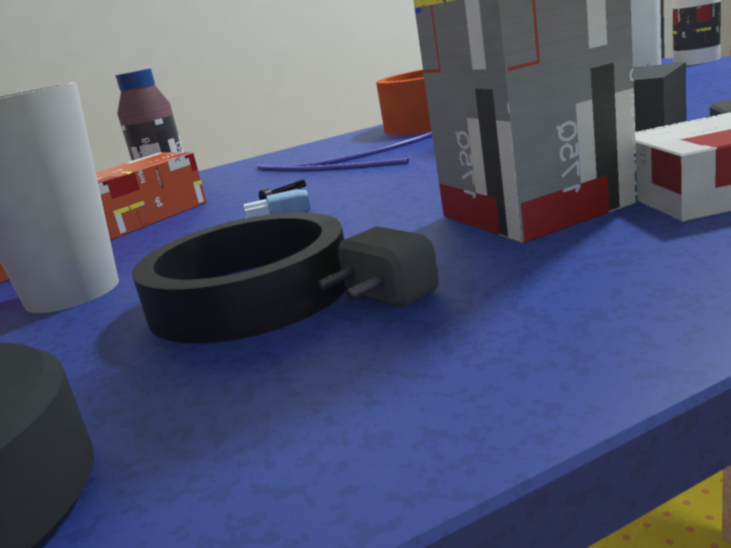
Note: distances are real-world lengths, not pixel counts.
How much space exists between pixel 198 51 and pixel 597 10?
66.6cm

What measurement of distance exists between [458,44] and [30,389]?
228 millimetres

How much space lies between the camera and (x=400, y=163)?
0.512m

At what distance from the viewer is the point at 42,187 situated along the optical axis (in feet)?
1.029

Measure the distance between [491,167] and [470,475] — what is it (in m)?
0.179

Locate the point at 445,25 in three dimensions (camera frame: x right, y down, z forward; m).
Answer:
(0.037, -0.115, 0.311)

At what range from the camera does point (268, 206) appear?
42.0 cm

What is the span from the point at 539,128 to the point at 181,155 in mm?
283

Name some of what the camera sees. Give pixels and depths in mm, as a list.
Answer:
- bottle (145, 116): 560 mm
- cup (51, 202): 318 mm

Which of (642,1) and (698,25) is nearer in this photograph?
(642,1)

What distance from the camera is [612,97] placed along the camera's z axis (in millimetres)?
310

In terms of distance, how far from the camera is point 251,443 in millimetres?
197

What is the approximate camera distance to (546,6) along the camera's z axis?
282 mm

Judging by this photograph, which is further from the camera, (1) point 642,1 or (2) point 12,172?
(1) point 642,1

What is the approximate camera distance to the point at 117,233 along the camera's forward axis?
454 mm

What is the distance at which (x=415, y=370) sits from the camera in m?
0.220

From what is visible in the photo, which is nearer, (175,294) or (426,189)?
(175,294)

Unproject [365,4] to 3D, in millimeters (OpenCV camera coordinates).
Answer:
(1, -375, 936)
